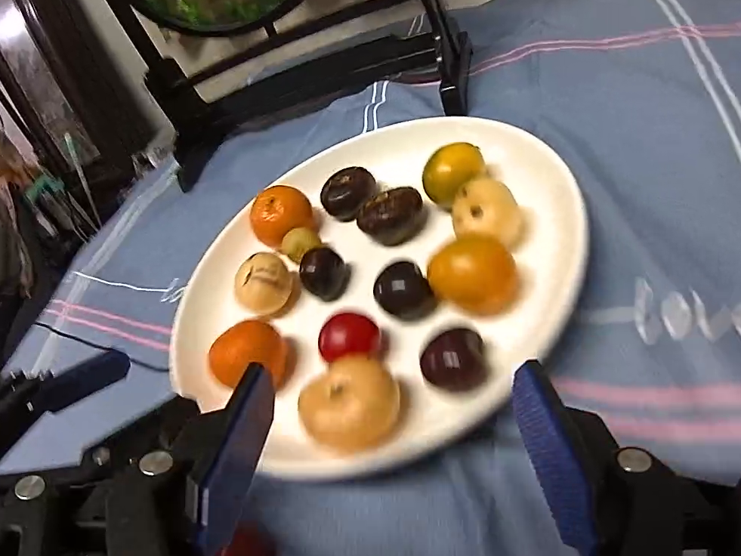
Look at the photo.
(1) For a 7.7 centimetres opening, is the wrinkled dark brown fruit at [392, 214] narrow enough? (Y/N)
Solution: Y
(2) Camera distance of the small yellow-green fruit at [299, 242]? Report lengths in cm.
Solution: 28.9
(3) distance camera the red tomato
Report lengths in cm.
Solution: 16.5
(4) Could you check which is nearer to the camera, the wrinkled dark brown fruit at [392, 214] or the white plate?
Solution: white plate
